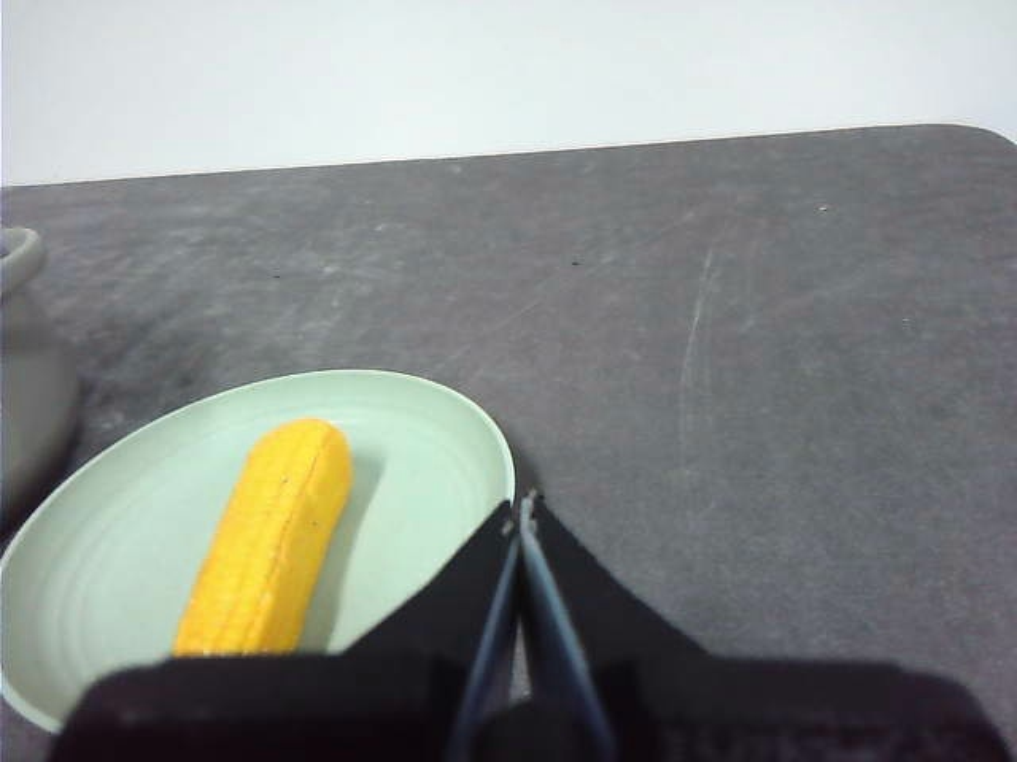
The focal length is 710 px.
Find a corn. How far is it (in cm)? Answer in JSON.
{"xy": [251, 591], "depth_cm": 23.5}
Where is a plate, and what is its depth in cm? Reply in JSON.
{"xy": [100, 567], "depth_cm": 29.7}
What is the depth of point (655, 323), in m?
0.43
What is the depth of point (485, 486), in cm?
30.7
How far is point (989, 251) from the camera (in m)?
0.46
